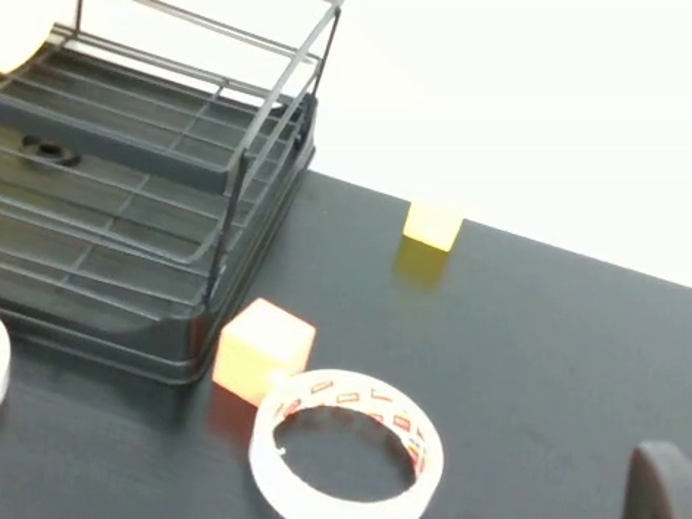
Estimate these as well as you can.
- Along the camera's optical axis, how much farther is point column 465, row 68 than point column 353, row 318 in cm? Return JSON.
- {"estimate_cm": 12.1}
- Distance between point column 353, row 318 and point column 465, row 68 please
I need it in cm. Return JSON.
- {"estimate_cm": 23.0}
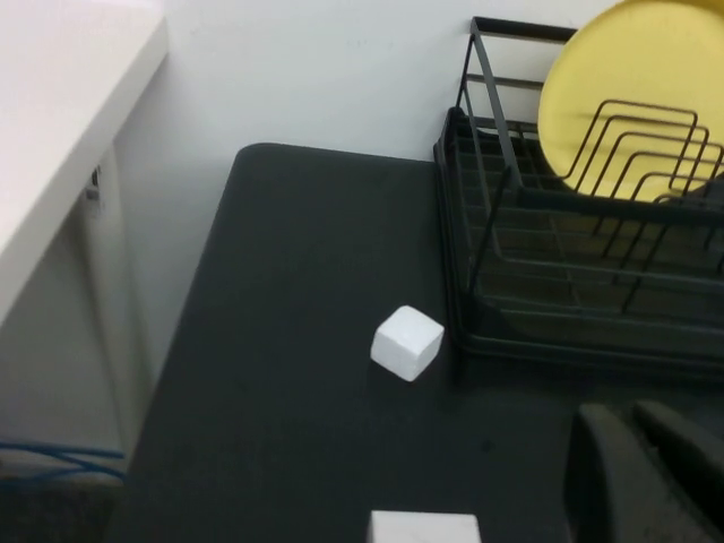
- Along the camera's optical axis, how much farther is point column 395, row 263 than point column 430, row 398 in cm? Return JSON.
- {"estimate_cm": 10.8}
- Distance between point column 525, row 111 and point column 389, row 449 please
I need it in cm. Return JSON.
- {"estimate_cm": 43.7}
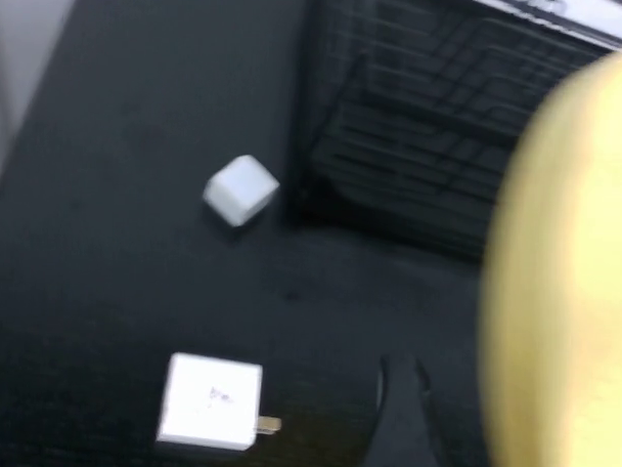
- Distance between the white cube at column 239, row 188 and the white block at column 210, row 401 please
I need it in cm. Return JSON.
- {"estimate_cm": 15.3}
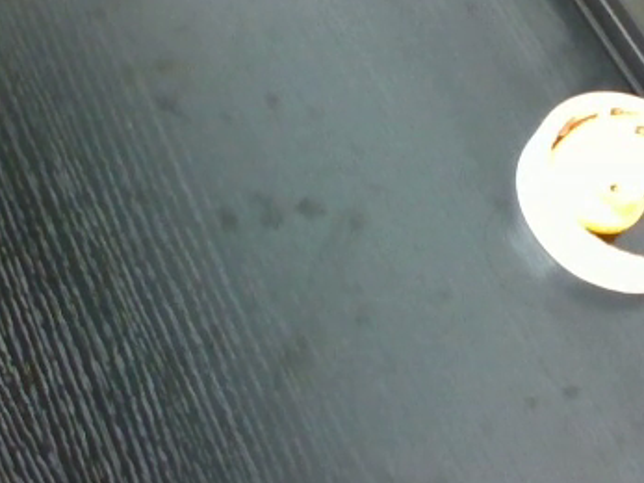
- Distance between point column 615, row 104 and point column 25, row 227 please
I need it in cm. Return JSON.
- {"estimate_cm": 27.0}
